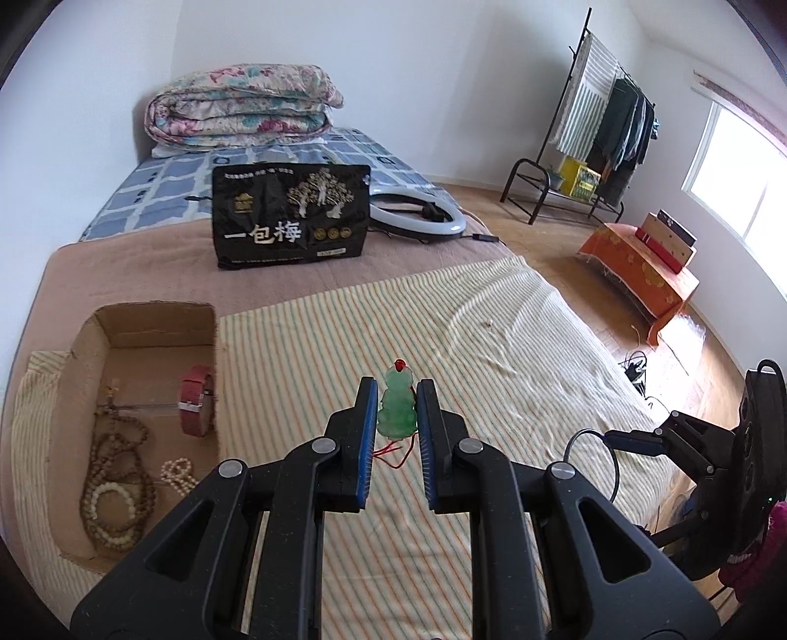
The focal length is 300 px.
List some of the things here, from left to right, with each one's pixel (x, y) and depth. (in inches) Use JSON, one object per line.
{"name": "white bead bracelet", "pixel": [177, 473], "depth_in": 7.3}
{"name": "red watch", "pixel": [196, 404], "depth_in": 7.6}
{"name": "folded floral quilt", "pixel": [242, 105], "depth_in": 30.8}
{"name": "black snack bag", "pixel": [264, 213], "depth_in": 14.9}
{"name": "white ring light", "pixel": [409, 226], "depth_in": 21.3}
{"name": "striped towel", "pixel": [503, 351], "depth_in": 15.7}
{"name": "yellow box", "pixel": [581, 182], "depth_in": 72.4}
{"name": "black clothes rack", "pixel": [596, 202], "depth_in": 81.5}

